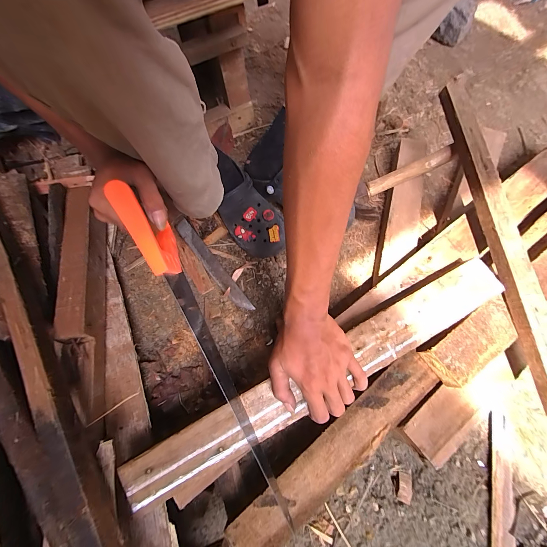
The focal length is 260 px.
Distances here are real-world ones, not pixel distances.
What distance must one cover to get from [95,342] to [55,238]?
8.95 inches

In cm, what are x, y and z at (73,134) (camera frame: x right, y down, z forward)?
(-22.7, -15.8, 29.2)

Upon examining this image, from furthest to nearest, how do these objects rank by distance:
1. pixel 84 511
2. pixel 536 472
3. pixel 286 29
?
1. pixel 286 29
2. pixel 536 472
3. pixel 84 511

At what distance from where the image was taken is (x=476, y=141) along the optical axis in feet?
1.376

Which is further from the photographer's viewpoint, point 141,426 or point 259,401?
point 141,426

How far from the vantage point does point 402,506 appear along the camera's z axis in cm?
38.5

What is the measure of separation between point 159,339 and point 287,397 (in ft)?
0.911

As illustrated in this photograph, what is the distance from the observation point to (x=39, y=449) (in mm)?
294

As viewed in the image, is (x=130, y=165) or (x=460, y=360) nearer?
(x=130, y=165)

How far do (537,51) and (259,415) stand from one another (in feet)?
3.556

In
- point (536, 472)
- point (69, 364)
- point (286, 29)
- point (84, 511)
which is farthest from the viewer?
point (286, 29)

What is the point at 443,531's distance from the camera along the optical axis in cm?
37.1

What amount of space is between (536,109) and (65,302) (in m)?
1.036

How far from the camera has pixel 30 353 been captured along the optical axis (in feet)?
1.002

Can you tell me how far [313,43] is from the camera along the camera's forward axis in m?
0.164

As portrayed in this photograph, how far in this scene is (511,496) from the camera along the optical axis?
0.379 meters

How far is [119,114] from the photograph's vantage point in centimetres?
18.4

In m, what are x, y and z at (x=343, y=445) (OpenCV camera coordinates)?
(0.096, 0.236, 0.353)

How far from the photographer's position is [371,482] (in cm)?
39.8

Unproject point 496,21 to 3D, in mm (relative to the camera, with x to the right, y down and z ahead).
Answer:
(626, -707, 721)

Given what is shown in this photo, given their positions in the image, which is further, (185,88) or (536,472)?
(536,472)

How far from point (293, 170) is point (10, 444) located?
0.429 m

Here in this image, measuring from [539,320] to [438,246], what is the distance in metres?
0.159
